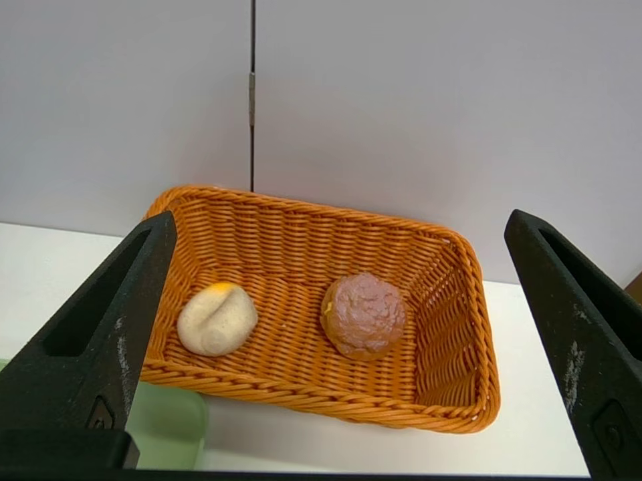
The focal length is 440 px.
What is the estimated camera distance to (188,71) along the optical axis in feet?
1.124

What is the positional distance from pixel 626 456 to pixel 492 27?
1.014ft

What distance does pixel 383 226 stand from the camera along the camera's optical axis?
40.9 centimetres

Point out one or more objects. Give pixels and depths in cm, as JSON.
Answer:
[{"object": "pink-topped bun", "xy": [364, 314], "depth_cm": 35.8}, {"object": "pale bun", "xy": [217, 318], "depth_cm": 35.6}]

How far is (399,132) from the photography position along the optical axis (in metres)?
0.372

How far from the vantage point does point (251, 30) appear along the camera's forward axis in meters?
0.319

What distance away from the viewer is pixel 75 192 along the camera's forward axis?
43.5 centimetres

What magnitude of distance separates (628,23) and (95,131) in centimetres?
42.5

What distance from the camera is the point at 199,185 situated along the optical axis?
417 mm

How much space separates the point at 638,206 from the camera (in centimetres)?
41.8

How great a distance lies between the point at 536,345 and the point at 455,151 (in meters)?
0.226

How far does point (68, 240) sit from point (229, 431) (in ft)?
0.923

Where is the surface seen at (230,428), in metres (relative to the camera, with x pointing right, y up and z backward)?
(-0.074, -0.154, -0.351)

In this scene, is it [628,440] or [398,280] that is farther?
[398,280]

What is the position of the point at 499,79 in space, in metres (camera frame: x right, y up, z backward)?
(0.135, 0.123, -0.338)

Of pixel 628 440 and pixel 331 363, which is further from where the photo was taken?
pixel 331 363

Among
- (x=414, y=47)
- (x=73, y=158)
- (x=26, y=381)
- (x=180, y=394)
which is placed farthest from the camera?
(x=73, y=158)

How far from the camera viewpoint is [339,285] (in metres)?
0.384
